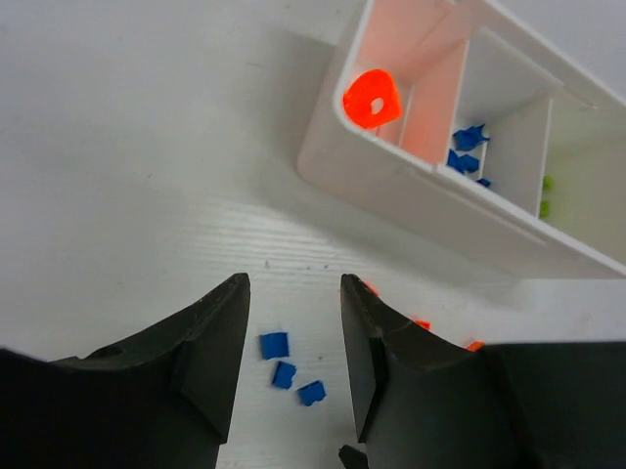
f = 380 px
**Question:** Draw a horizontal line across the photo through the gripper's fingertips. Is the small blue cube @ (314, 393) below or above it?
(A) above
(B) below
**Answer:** (B) below

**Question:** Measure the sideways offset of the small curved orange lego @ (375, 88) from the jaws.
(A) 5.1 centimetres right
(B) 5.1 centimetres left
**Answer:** (A) 5.1 centimetres right

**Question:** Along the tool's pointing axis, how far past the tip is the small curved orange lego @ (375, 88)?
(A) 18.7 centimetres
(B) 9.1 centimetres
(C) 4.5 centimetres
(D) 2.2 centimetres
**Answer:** (A) 18.7 centimetres

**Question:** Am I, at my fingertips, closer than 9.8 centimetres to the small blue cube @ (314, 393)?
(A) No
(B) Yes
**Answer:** (A) No

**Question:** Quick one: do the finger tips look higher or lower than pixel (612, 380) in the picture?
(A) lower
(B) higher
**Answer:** (B) higher

